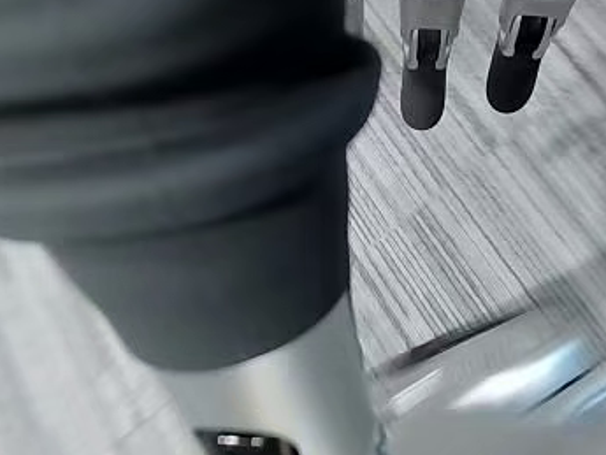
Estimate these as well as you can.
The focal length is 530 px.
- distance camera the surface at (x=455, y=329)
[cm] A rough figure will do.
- 52 cm
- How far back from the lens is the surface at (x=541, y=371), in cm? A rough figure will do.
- 48 cm
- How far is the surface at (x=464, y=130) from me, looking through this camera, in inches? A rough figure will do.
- 21 in
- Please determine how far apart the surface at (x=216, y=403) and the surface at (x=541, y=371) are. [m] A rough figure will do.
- 0.47 m
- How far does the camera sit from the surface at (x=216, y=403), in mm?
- 85 mm
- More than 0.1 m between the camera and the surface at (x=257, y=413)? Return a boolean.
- false
